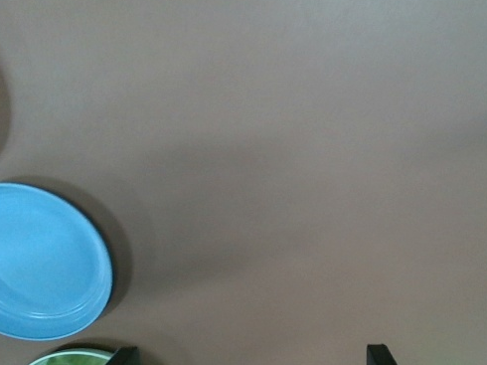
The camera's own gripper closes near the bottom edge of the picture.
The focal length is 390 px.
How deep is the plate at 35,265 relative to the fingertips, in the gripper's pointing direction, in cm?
For the fingertips to be even with the plate at 35,265, the arm must advance 29 centimeters.
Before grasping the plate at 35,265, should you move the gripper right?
no
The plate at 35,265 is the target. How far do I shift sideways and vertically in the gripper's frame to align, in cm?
The in-plane displacement from the gripper axis to the plate at 35,265 amounts to 28 centimeters left and 4 centimeters down.
